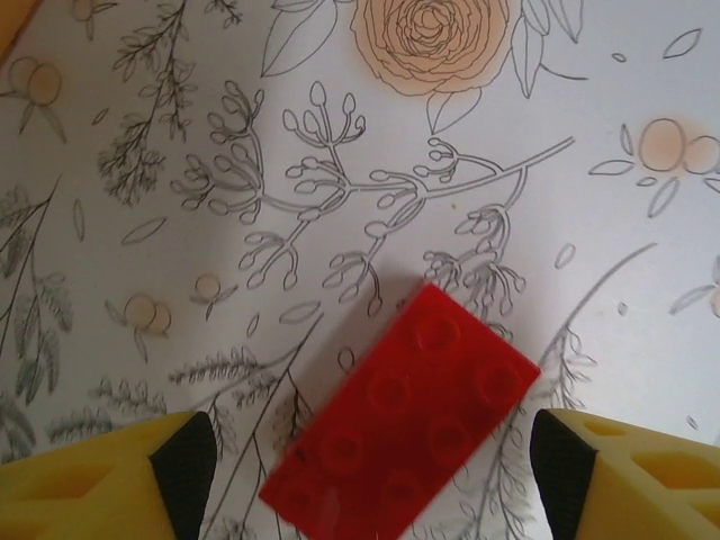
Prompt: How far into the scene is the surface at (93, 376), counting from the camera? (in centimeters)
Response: ~12.1 centimeters.

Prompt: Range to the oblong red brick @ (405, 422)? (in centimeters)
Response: ~9.5 centimeters.

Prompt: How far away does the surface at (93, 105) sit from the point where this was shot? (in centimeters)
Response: ~11.6 centimeters.

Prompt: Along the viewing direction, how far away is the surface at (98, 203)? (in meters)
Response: ~0.117 meters.

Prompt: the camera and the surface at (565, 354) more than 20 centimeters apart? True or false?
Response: False.

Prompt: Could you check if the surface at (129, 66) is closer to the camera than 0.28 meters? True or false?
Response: True.

